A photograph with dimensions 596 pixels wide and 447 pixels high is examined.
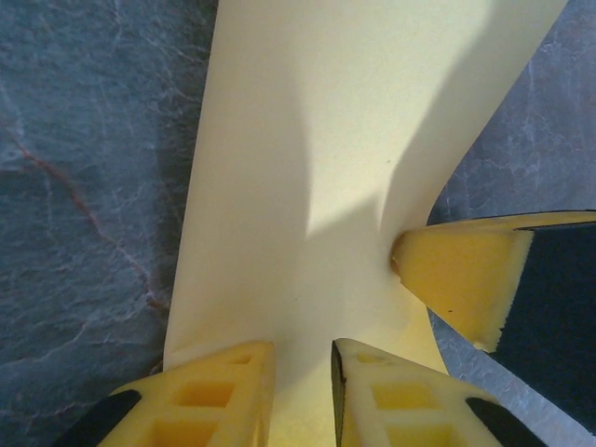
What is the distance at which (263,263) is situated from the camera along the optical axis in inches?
3.77

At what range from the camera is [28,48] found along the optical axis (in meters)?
0.064

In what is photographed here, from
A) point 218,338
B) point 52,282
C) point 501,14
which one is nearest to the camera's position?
point 52,282

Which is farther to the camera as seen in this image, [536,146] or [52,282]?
[536,146]

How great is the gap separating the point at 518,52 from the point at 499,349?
149 millimetres

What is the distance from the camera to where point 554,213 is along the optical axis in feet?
0.396

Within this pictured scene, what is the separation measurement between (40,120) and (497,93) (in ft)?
0.575

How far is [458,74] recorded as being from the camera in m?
0.145

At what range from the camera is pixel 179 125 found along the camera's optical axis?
3.17 inches

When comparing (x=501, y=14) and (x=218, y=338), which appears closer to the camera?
(x=218, y=338)

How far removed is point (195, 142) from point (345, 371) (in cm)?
5.9

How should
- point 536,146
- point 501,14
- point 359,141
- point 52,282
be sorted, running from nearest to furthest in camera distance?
point 52,282 < point 359,141 < point 501,14 < point 536,146

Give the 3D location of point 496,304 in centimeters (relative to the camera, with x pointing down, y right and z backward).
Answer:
(2.1, 5.4, -9.6)

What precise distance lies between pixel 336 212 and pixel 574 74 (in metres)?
0.210

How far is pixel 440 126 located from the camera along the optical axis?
138mm

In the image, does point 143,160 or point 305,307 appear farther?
point 305,307

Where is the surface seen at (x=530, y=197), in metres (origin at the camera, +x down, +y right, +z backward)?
(-0.014, 0.124, -0.191)

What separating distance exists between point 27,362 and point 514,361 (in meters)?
0.112

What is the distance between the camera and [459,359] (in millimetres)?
156

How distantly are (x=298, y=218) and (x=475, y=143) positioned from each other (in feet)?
0.324

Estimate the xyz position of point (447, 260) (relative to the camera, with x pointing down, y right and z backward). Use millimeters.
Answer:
(11, 45, -107)

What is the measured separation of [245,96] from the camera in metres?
0.088

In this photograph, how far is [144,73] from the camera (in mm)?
76
